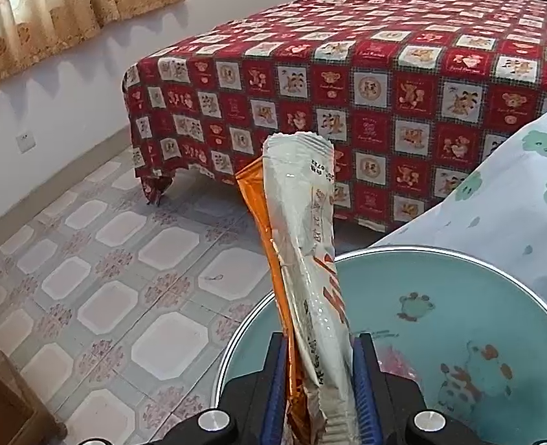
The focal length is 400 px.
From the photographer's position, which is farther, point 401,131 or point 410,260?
point 401,131

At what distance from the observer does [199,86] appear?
3.552 feet

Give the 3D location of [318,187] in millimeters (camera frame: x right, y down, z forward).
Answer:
(19, -15, 171)

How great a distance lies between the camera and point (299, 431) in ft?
0.34

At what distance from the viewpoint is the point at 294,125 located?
0.97 meters

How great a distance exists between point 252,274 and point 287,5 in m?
1.28

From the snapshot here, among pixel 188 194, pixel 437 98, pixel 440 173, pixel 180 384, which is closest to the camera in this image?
pixel 437 98

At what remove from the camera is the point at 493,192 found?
350 mm

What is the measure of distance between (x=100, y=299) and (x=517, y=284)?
1237mm

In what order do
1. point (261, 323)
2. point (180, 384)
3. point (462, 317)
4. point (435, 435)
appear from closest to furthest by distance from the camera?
point (435, 435) → point (261, 323) → point (462, 317) → point (180, 384)

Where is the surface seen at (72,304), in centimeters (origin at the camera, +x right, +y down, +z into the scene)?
(-68.6, 26.4, 121.3)

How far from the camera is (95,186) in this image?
73.43 inches

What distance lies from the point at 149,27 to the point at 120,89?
41.3cm

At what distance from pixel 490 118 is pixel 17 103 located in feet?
6.34

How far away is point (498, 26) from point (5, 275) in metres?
2.00

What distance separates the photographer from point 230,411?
0.08 metres

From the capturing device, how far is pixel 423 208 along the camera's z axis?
0.88 m

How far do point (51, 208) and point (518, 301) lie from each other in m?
2.05

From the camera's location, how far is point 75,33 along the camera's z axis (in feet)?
5.44

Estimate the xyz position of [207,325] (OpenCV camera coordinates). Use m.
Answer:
(-0.182, 0.274, 1.045)

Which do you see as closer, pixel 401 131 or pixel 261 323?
pixel 261 323

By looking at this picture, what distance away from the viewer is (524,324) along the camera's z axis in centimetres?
22.5

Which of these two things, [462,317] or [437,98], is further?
[437,98]
